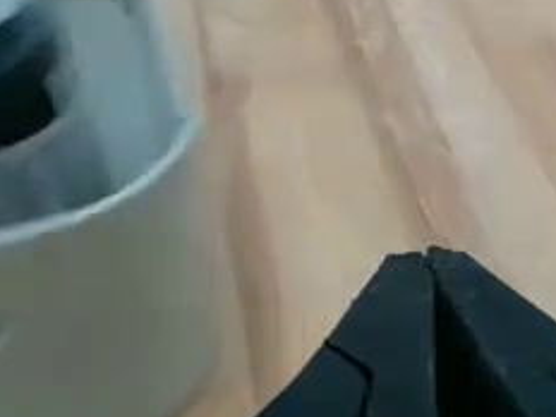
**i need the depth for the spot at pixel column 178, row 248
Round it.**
The camera is 14 centimeters from the spot at pixel column 178, row 248.

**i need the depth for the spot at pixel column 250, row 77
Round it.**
The camera is 26 centimeters from the spot at pixel column 250, row 77.

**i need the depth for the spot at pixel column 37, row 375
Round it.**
The camera is 14 centimeters from the spot at pixel column 37, row 375.

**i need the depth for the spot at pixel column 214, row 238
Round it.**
The camera is 22 centimeters from the spot at pixel column 214, row 238.

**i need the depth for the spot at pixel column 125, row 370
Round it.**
The camera is 16 centimeters from the spot at pixel column 125, row 370.

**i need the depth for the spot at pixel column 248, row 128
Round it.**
The camera is 25 centimeters from the spot at pixel column 248, row 128.

